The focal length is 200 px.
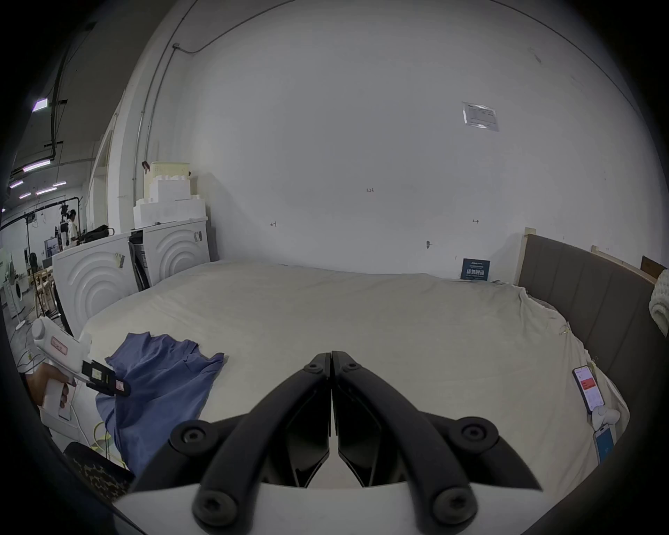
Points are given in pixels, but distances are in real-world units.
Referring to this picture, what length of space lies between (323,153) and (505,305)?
122.2 centimetres

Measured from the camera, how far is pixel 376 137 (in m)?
0.940

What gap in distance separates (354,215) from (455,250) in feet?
2.015

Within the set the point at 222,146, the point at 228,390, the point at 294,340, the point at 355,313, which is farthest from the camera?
the point at 222,146

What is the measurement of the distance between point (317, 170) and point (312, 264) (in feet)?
1.932

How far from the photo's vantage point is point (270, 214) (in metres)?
1.272

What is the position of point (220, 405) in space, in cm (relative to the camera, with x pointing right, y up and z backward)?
(-22.7, -27.5, -28.8)

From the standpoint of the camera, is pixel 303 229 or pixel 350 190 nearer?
pixel 350 190

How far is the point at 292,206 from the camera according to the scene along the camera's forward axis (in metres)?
1.209

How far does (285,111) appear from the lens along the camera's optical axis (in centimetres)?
103.3

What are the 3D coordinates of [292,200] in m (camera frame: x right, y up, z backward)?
(-0.272, 0.433, -1.197)

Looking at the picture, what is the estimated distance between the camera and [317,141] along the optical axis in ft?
3.425

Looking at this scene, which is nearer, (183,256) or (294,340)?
(294,340)

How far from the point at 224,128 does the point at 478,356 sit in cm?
204.8

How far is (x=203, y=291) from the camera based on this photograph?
31.19 inches

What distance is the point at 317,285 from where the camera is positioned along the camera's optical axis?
0.904 meters

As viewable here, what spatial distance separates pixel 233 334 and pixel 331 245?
2.643 feet

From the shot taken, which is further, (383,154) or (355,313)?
(383,154)

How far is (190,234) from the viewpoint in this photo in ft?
3.916

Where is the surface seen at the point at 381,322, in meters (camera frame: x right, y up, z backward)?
(0.145, -0.171, -0.597)

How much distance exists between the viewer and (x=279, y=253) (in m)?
1.326

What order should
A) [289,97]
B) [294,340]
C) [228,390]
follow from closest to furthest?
[228,390]
[294,340]
[289,97]

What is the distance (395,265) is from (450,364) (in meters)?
0.762
